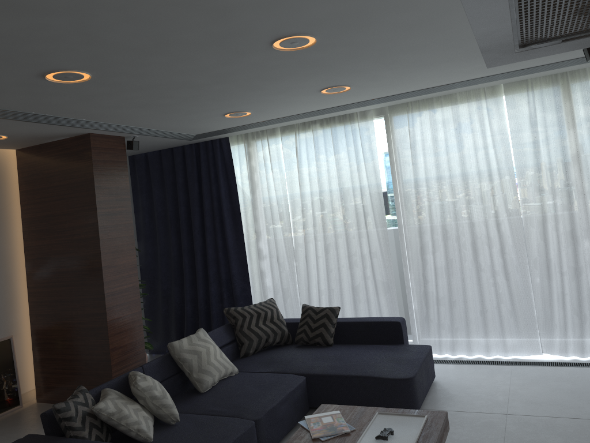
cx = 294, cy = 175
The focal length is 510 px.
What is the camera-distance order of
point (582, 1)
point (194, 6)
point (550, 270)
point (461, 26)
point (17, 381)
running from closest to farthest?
point (582, 1)
point (194, 6)
point (461, 26)
point (550, 270)
point (17, 381)

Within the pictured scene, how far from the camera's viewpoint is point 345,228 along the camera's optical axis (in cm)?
547

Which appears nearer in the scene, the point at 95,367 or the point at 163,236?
the point at 95,367

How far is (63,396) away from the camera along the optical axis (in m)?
4.92

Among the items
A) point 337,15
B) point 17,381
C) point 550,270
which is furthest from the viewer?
point 17,381

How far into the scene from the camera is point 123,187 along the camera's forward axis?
5.10 meters

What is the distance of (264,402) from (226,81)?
2.26m

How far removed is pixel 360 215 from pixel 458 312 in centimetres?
137

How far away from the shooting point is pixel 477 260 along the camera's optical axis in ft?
16.0

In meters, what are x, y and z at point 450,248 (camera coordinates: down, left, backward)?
(0.71, -1.53, -5.00)

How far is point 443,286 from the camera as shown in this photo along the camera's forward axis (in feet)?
16.6

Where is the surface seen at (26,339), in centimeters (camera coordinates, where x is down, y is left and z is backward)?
(167, 274, -520)

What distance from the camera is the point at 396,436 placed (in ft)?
8.98

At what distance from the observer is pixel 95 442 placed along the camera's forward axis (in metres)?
2.74

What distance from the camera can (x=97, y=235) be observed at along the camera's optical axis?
4756 millimetres

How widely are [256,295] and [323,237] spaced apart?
3.71ft

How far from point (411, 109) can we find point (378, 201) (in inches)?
39.7

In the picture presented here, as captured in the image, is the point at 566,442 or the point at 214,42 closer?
the point at 214,42

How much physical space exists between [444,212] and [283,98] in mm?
1988

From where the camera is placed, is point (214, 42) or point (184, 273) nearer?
point (214, 42)

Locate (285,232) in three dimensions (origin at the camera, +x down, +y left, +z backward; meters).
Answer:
(0.65, 0.11, -5.83)

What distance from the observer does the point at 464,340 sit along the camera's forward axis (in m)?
4.96

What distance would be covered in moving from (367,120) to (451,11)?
2775 millimetres
